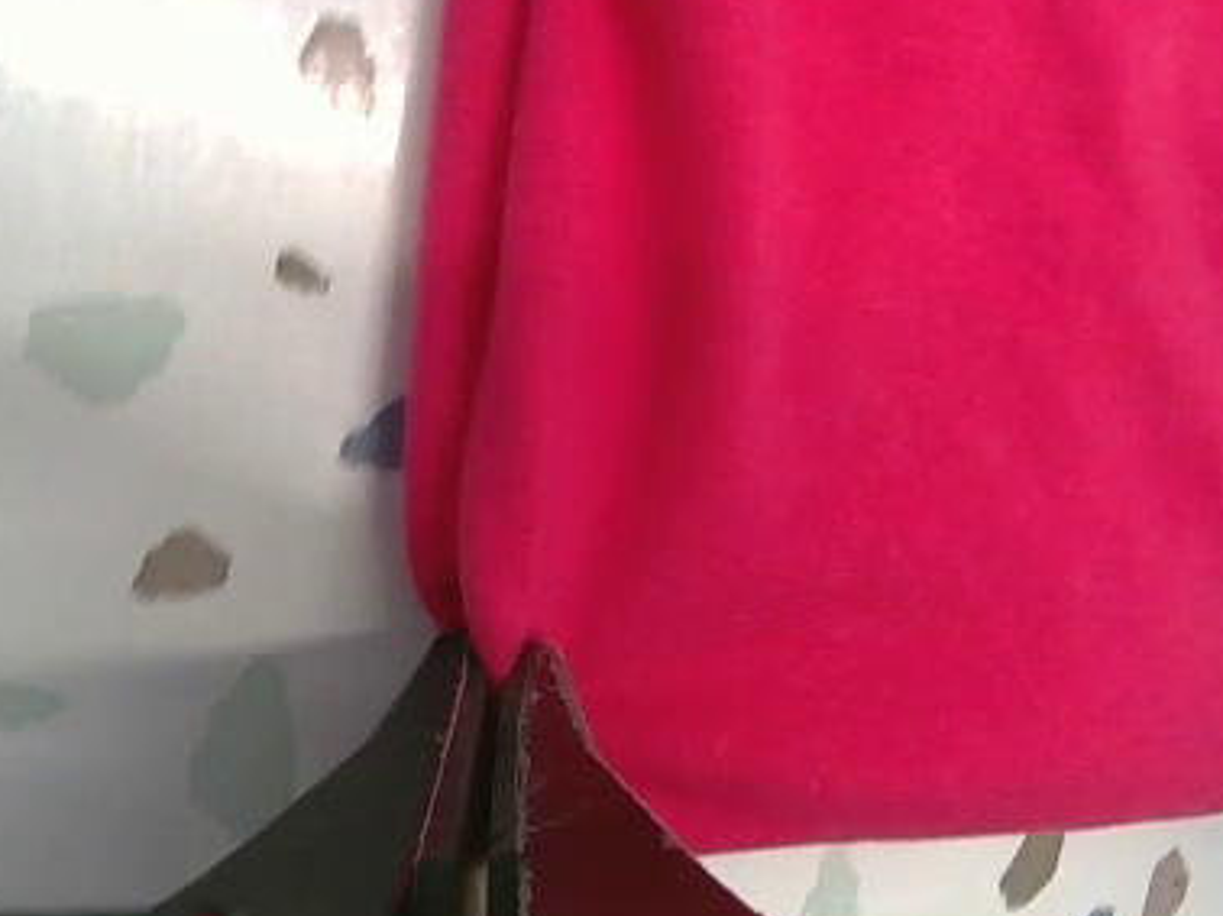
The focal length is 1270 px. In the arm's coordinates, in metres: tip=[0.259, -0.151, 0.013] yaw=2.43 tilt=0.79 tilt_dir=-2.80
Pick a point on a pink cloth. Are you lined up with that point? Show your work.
Pink cloth: pixel (1011, 140)
Spot straight below the gripper: (487, 657)
Gap right in the image ~ 0.079 m
Gap up in the image ~ 0.063 m
Image right, in the arm's axes = (cos(yaw), sin(yaw)) = (cos(2.43), sin(2.43)) = (-0.757, 0.653)
Image up, in the arm's axes = (-sin(yaw), cos(yaw)) = (-0.653, -0.757)
Move = gap right * image right + gap up * image up = 0.079 * (-0.757, 0.653) + 0.063 * (-0.653, -0.757) = (-0.101, 0.004) m
New position = tip + move = (0.259, -0.151) + (-0.101, 0.004) = (0.158, -0.147) m
Distance to move = sqrt((-0.101)**2 + 0.004**2) = 0.101 m
Lined up (within 0.02 m)? 0.101 >= 0.02, so no
